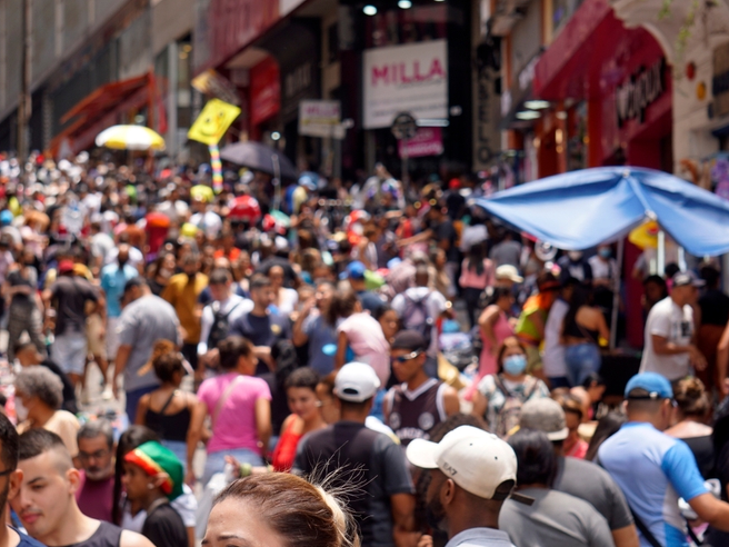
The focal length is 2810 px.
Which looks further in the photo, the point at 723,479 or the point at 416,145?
the point at 416,145

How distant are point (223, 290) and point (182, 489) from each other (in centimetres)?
1241

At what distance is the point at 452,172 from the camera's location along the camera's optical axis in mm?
70527

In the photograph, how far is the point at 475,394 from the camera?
67.0 feet

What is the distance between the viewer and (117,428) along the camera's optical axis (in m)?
18.6

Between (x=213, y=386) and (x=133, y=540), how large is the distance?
9143 millimetres

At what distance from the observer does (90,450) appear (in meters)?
13.2

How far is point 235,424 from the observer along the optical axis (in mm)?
17432

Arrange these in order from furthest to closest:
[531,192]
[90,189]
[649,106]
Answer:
[90,189] > [649,106] > [531,192]

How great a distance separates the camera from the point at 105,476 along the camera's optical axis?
13.3 metres

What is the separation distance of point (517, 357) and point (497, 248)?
74.2ft

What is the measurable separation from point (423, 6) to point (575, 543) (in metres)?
69.3

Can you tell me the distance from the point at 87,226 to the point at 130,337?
3039 centimetres

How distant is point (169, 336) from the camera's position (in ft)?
78.2

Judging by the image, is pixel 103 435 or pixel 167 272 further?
pixel 167 272

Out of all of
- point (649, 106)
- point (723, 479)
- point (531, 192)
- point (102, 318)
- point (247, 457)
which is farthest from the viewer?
point (649, 106)

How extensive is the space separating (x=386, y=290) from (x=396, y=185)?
1109 inches

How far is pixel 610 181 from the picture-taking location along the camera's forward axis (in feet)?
81.1

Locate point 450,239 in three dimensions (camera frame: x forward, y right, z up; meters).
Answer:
(46.92, 1.44, 0.57)

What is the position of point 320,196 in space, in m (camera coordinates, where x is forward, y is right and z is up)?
(65.82, -1.03, 1.81)

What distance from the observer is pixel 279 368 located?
22563 millimetres

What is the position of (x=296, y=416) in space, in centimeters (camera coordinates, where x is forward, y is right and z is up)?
(1550, -38, -79)

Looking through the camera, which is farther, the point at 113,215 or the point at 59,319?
the point at 113,215
